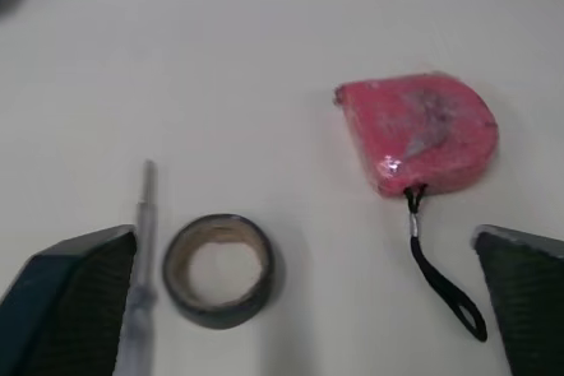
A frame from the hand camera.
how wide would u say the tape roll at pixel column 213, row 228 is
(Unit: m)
0.042
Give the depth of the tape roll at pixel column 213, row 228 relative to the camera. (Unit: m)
0.198
